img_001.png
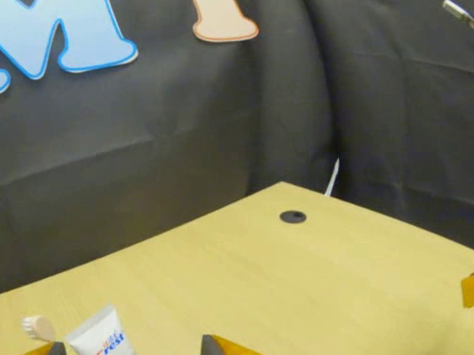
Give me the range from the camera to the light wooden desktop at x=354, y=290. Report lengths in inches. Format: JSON {"result_in": 17.0}
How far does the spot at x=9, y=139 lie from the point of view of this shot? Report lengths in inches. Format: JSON {"result_in": 17.0}
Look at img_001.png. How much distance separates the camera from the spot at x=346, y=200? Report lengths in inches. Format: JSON {"result_in": 39.0}
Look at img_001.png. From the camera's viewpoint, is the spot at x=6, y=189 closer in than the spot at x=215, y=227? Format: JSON {"result": true}
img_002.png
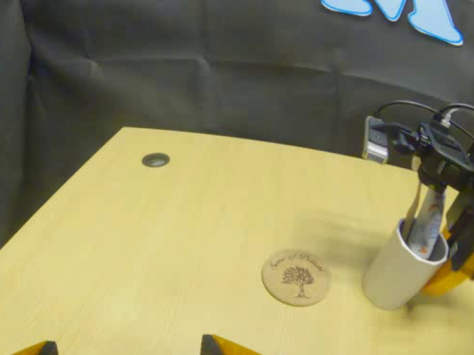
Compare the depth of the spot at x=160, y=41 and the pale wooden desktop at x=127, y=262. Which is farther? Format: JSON {"result": "spot at x=160, y=41"}
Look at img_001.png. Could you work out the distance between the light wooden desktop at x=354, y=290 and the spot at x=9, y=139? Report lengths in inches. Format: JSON {"result_in": 26.6}
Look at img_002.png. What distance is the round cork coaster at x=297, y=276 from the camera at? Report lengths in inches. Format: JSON {"result_in": 16.7}
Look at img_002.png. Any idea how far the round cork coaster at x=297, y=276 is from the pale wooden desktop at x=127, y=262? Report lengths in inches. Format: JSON {"result_in": 10.1}
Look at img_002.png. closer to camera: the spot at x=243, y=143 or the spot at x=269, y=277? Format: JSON {"result": "spot at x=269, y=277"}
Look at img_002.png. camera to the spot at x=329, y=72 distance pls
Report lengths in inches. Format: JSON {"result_in": 27.1}
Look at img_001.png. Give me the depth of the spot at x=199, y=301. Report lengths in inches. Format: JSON {"result_in": 16.3}
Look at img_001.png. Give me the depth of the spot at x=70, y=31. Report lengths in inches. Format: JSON {"result_in": 19.4}
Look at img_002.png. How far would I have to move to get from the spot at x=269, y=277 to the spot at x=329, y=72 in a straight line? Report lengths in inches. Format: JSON {"result_in": 22.1}
